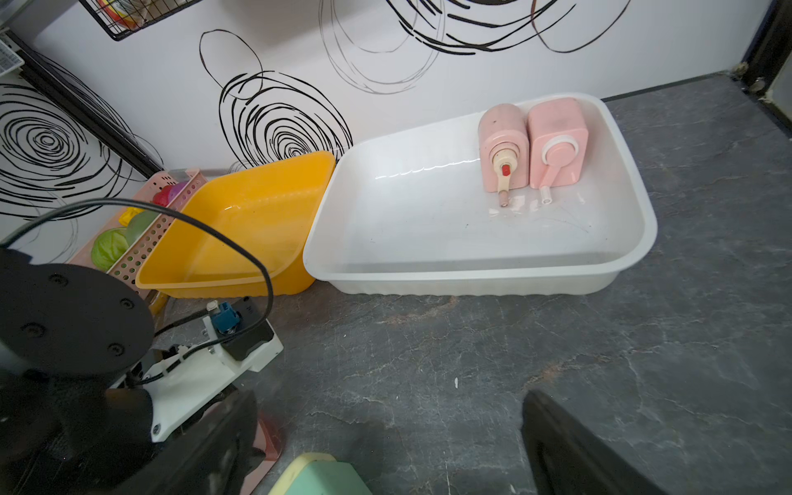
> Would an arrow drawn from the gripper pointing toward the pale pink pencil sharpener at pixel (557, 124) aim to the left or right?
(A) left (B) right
B
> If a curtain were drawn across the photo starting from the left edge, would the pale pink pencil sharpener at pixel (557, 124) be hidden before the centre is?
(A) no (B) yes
A
